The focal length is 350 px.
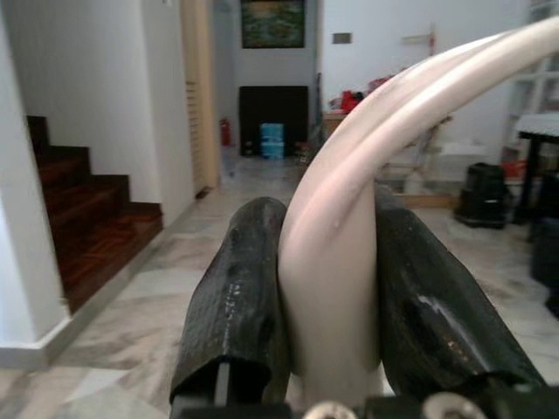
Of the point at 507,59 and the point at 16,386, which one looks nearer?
the point at 507,59

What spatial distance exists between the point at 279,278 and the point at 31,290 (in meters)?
1.281

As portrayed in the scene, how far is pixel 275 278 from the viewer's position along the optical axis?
2.67 inches

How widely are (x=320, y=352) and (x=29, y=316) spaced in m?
1.313

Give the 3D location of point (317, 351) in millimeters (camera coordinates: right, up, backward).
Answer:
(7, -29, -69)

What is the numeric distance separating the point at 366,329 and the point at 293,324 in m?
0.014

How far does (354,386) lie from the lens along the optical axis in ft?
0.232

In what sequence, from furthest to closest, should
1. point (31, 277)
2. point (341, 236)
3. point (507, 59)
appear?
1. point (31, 277)
2. point (507, 59)
3. point (341, 236)

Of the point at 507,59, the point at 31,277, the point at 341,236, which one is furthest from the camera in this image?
the point at 31,277

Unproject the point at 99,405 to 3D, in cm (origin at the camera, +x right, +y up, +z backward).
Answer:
(-51.8, -57.6, -100.9)

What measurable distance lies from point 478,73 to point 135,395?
1.216 metres

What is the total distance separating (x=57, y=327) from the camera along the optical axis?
3.877 ft

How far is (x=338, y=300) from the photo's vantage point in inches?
2.55

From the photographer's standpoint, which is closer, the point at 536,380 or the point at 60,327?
the point at 536,380

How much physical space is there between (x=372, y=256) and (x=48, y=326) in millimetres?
1391

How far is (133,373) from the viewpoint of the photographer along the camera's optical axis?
1.116 metres

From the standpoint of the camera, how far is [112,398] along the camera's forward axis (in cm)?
102.7

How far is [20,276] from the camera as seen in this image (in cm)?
103.7

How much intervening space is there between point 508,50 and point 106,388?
1.282 metres

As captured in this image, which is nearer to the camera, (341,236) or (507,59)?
(341,236)

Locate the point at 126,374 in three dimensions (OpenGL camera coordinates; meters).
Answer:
(-0.485, -0.538, -1.109)

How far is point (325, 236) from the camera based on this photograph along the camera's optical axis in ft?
0.199

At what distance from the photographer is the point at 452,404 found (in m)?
0.075
